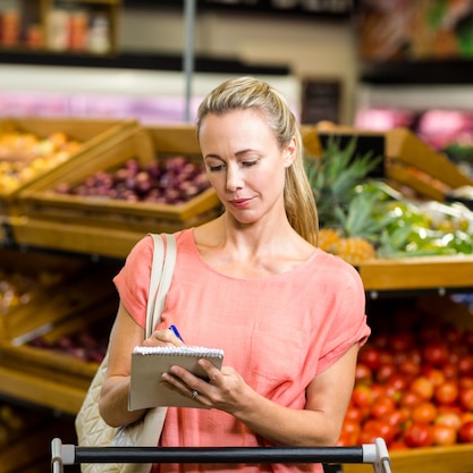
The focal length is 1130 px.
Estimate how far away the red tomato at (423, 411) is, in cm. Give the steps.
Opposite edges: (411, 413), (436, 413)
True span ≈ 8.1 cm
Span in the image = 436 - 411 = 25 px
Distance = focal length * true span / span in the image = 1130 * 8.1 / 25 = 366.1 cm
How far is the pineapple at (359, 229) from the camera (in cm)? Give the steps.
Opposite edges: (362, 187), (362, 261)
True span ≈ 24.5 cm
Span in the image = 261 - 187 = 74 px
Distance = focal length * true span / span in the image = 1130 * 24.5 / 74 = 374.1 cm
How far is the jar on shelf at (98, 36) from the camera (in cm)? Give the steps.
Opposite edges: (99, 14), (98, 54)
True span ≈ 37.6 cm
Span in the image = sqrt((99 - 98)^2 + (54 - 14)^2) = 40 px
Distance = focal length * true span / span in the image = 1130 * 37.6 / 40 = 1062.2 cm
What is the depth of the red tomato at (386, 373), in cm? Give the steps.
Opposite edges: (376, 381), (393, 365)
True span ≈ 8.0 cm
Span in the image = sqrt((393 - 376)^2 + (381 - 365)^2) = 23 px
Distance = focal length * true span / span in the image = 1130 * 8.0 / 23 = 393.0 cm
